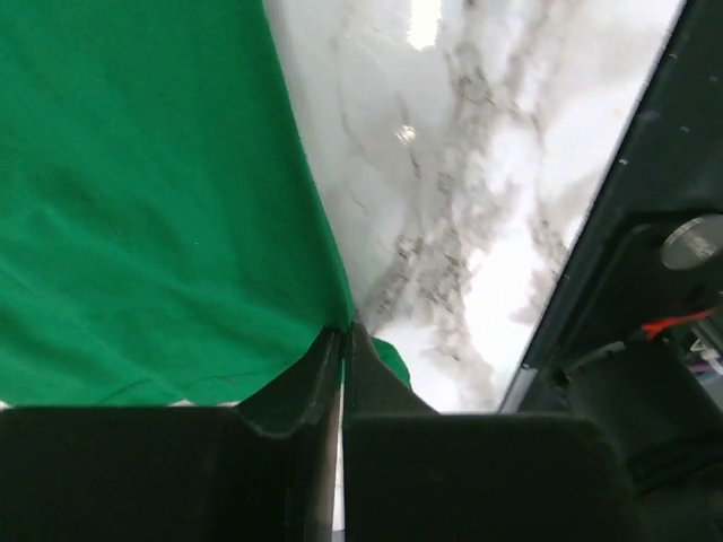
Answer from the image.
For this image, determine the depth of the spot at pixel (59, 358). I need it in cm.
19.7 cm
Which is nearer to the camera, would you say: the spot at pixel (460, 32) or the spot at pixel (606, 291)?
the spot at pixel (460, 32)
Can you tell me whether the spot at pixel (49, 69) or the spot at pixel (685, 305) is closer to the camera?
the spot at pixel (49, 69)
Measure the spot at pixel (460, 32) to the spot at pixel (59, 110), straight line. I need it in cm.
12.1 cm
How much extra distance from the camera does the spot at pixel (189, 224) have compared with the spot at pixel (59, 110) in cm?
2.8 cm
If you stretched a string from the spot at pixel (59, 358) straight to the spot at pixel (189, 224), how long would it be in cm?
10.1 cm
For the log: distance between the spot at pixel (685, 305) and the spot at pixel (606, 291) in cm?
5.1 cm
